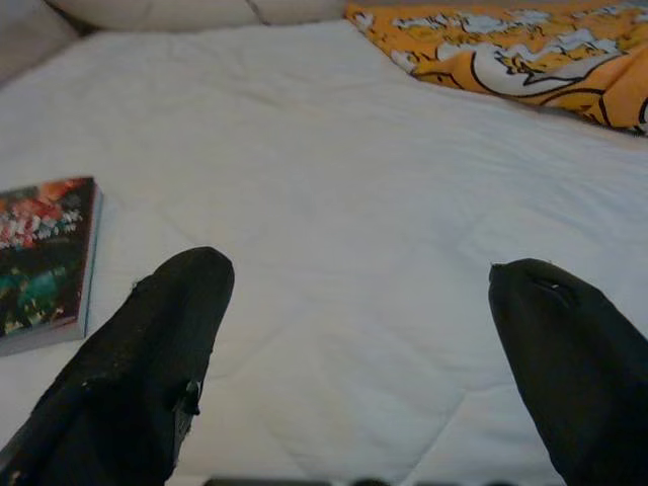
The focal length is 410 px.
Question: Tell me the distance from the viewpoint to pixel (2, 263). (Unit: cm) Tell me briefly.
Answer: The depth is 33.3cm.

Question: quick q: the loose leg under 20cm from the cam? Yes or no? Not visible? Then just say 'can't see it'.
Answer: can't see it

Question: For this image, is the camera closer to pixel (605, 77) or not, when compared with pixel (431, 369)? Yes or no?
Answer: No

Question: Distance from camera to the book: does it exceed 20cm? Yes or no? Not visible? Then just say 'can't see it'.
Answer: Yes

